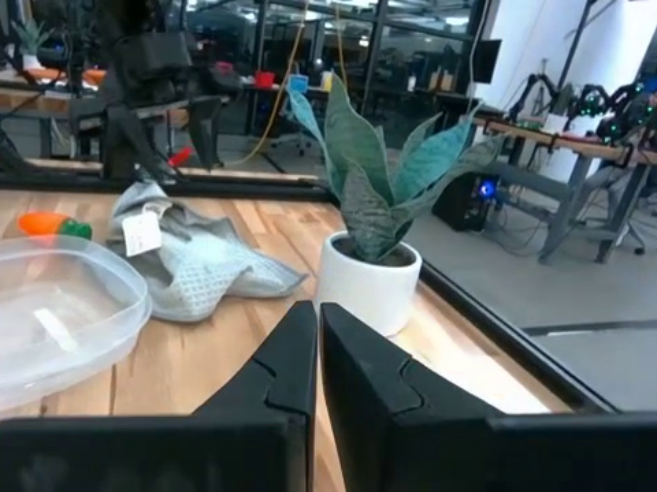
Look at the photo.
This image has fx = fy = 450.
The camera's distance to the spot at (598, 290) comes out to 9 feet.
The camera is separated from the spot at (268, 127) by 16 feet.
The spot at (62, 193) and the spot at (363, 194) differ in depth, and the closer of them is the spot at (363, 194).
The spot at (14, 291) and the spot at (426, 93) are 15 feet apart.
